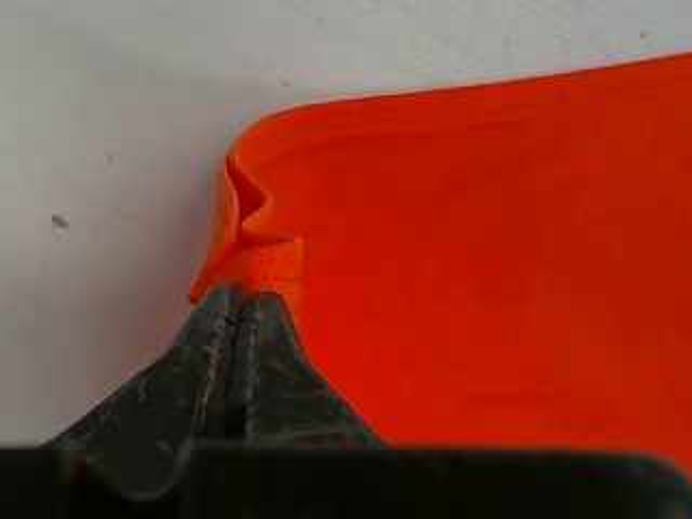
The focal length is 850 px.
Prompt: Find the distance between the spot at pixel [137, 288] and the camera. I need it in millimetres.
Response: About 317 millimetres from the camera.

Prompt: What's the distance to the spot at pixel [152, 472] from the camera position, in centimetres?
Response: Its depth is about 7.3 centimetres.

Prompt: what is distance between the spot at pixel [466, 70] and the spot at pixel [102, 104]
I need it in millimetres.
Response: approx 144 millimetres

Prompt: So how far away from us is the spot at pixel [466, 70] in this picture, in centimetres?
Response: Close to 34.3 centimetres.

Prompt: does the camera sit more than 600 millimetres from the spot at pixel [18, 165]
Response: no

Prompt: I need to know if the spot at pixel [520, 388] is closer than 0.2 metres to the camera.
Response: no

